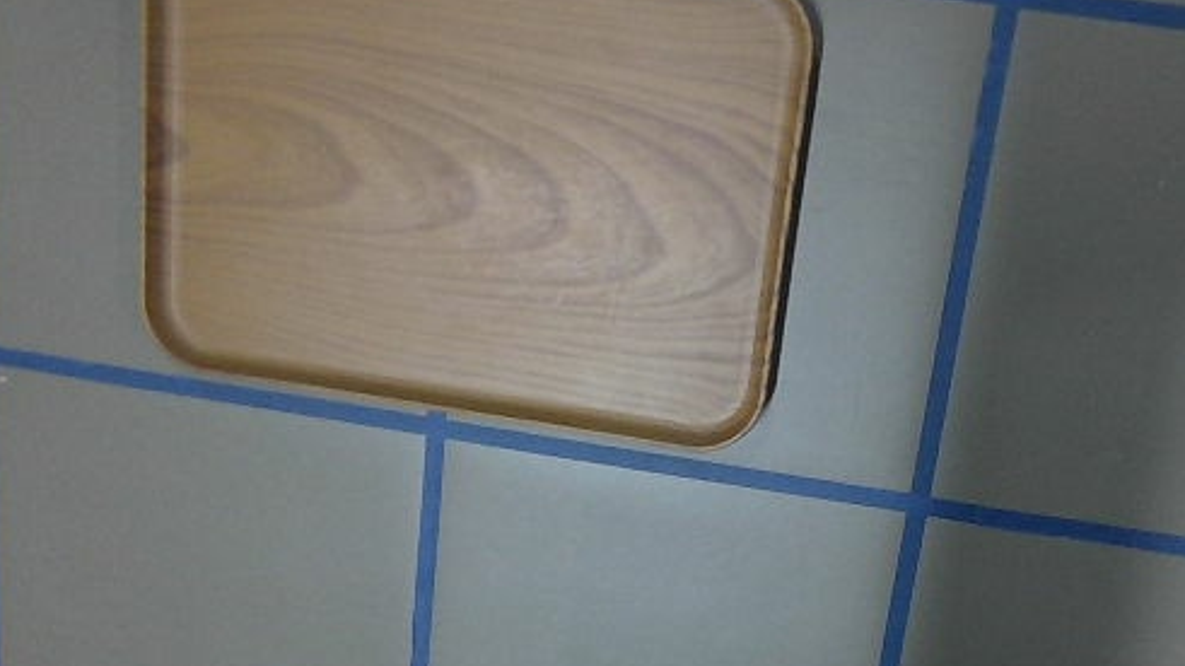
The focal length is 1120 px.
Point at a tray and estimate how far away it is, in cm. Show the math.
Location: (464, 172)
Opposite edges: (148, 132), (791, 217)
Size in the image = sqrt((791 - 148)^2 + (217 - 132)^2) = 649 px
Actual size: about 30.9 cm
Depth = focal length * actual size / size in the image = 1120 * 30.9 / 649 = 53.3 cm
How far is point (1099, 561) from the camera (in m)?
0.537
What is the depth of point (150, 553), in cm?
58.4
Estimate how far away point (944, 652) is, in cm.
55.5
